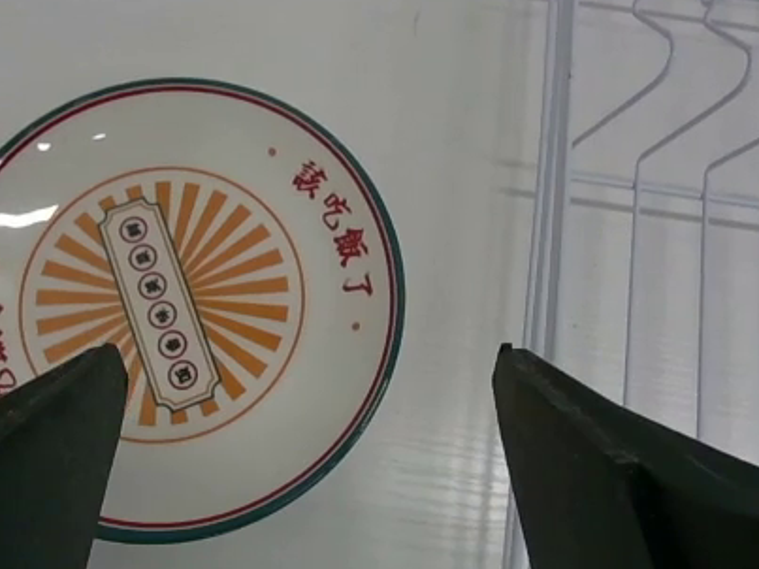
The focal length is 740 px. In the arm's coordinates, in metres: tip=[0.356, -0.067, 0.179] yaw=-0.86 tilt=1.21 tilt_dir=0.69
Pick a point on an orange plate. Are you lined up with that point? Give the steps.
Orange plate: pixel (166, 308)
Spot straight below the gripper: (302, 452)
Error right in the image ≈ -0.060 m
Error up in the image ≈ 0.064 m
Image right, in the arm's axes = (cos(yaw), sin(yaw)) = (cos(-0.86), sin(-0.86)) = (0.652, -0.758)
Image up, in the arm's axes = (-sin(yaw), cos(yaw)) = (0.758, 0.652)
Move = error right × image right + error up × image up = -0.060 × (0.652, -0.758) + 0.064 × (0.758, 0.652) = (0.009, 0.087) m
New position = tip + move = (0.356, -0.067) + (0.009, 0.087) = (0.365, 0.020) m
Distance to move = √(0.009² + 0.087²) = 0.087 m
Lined up (within 0.02 m)? 0.087 ≥ 0.02, so no
